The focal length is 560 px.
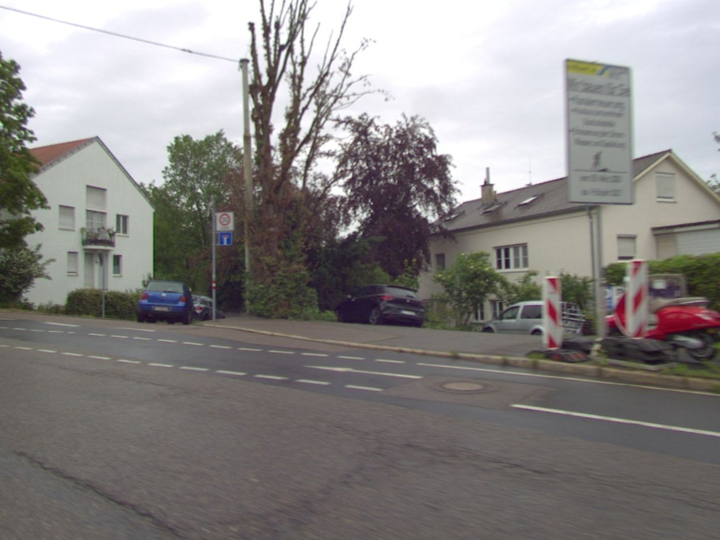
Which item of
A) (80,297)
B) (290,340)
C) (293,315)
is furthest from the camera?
(80,297)

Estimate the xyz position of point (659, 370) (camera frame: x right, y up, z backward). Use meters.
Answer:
(3.74, -1.23, -7.36)

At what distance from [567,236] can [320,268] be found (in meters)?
11.7

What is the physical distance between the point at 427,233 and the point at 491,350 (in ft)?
65.1

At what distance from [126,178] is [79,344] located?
95.8 feet

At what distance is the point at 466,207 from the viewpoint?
1537 inches

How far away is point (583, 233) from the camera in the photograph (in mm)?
25113

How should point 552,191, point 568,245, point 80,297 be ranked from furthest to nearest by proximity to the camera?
point 552,191
point 80,297
point 568,245

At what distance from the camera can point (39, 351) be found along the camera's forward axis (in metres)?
10.0

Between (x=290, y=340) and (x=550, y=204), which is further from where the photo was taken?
(x=550, y=204)

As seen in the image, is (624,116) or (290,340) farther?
(290,340)

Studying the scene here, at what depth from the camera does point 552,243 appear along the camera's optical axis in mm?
26686

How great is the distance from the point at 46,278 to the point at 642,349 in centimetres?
3234

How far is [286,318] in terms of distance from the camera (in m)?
17.8

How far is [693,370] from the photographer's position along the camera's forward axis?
23.6ft

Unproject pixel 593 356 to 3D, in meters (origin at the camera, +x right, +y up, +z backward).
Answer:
(3.24, -1.17, -8.12)

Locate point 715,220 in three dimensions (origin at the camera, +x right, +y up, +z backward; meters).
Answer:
(16.97, 2.30, -28.03)

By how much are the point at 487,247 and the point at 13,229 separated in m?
23.6

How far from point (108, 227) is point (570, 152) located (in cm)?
3418

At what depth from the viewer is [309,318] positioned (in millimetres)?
17470

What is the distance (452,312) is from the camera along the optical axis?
2954cm

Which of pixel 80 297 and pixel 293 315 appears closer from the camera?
pixel 293 315

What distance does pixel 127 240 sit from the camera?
37.7m
